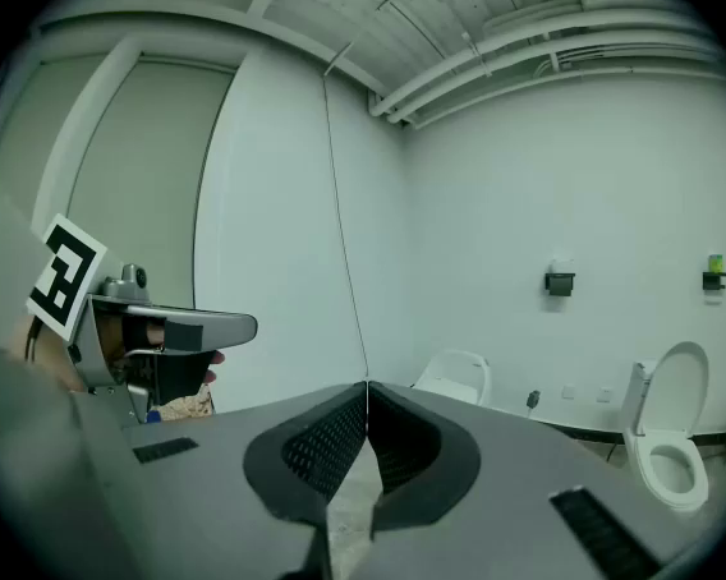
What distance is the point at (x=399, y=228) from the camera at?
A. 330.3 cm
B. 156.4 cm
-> B. 156.4 cm
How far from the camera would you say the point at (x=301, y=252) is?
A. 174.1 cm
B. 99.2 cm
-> B. 99.2 cm
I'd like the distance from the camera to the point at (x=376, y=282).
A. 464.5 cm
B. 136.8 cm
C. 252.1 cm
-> B. 136.8 cm
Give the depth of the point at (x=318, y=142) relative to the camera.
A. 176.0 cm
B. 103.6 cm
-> B. 103.6 cm
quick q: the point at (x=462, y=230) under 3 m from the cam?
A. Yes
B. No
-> A. Yes
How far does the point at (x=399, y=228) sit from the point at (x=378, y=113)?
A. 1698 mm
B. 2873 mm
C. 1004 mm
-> C. 1004 mm
